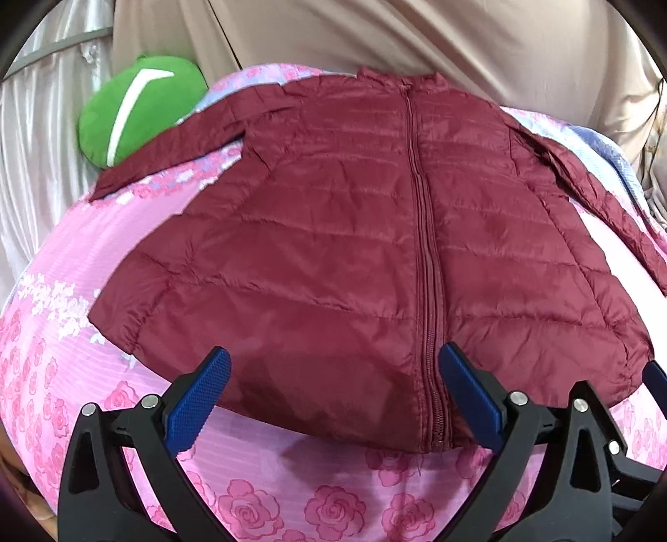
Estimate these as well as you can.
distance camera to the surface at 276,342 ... 14 centimetres
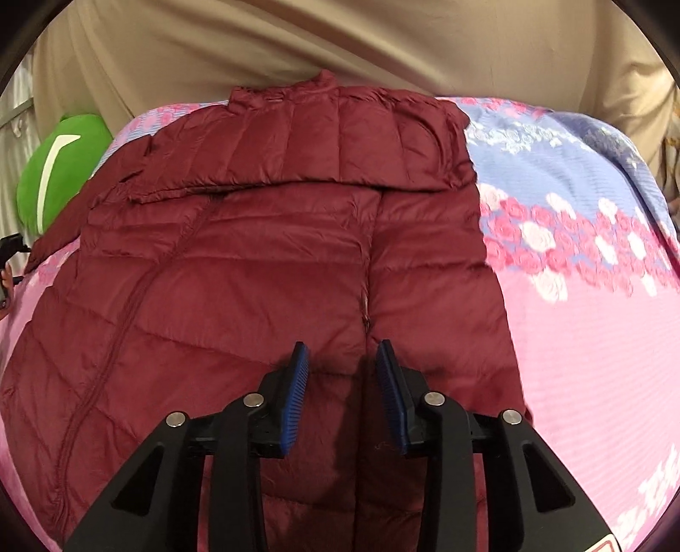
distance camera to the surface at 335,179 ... 22 centimetres
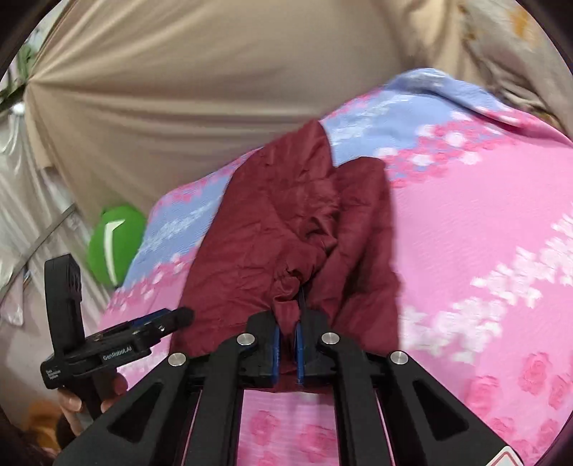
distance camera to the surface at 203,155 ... 62 centimetres
